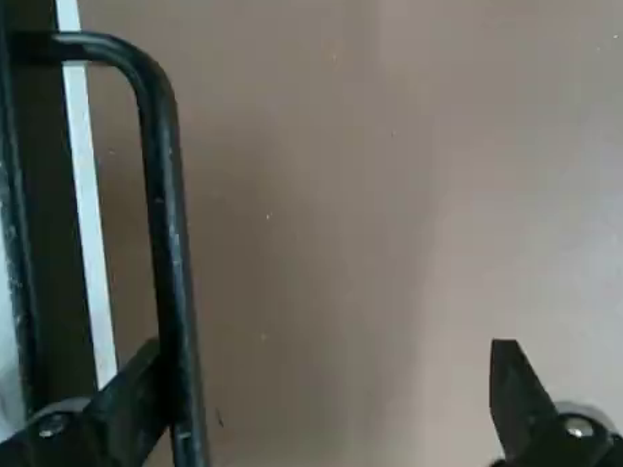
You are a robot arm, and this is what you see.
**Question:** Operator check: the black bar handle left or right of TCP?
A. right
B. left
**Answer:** B. left

